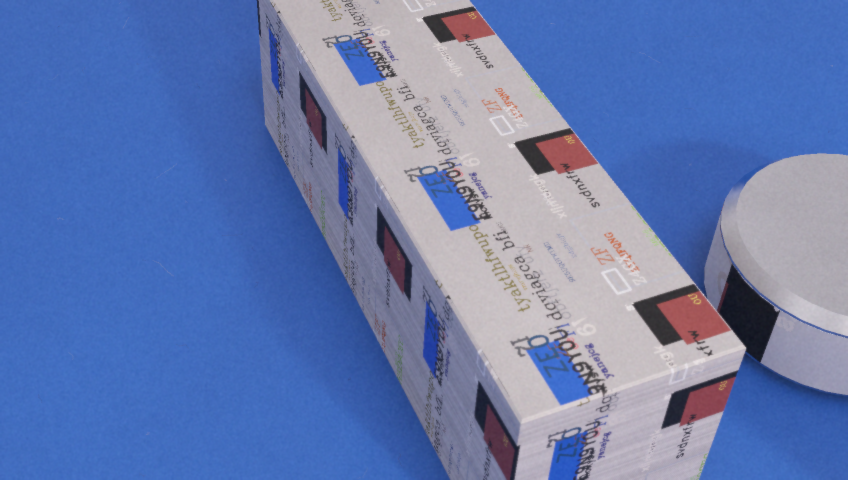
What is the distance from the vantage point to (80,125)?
454mm

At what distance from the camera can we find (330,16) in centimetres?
39.4

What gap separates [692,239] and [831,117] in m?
0.10

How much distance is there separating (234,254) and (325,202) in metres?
0.04

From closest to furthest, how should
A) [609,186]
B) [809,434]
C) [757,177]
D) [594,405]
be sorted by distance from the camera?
[594,405] → [609,186] → [809,434] → [757,177]

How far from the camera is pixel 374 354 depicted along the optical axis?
0.38 meters

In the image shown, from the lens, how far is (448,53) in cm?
38.2

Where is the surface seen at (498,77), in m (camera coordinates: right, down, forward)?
(0.024, -0.051, 0.374)

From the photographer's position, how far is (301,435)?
0.36m

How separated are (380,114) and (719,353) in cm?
12.6

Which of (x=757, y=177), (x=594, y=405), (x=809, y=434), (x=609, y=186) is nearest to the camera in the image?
(x=594, y=405)

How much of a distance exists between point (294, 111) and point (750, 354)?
0.17 meters

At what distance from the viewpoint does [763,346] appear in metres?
0.37

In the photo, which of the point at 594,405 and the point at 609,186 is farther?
the point at 609,186

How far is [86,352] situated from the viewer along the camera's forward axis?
0.38 meters

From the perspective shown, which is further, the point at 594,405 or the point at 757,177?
the point at 757,177

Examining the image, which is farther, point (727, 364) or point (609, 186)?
point (609, 186)

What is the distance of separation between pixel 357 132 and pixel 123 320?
0.338ft

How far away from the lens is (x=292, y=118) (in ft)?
1.36

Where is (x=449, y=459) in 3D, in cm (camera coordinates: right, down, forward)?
(0.7, 6.3, 34.2)

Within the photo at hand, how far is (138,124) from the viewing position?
45.6cm

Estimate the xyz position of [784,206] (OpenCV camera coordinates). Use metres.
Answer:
(0.117, -0.011, 0.386)
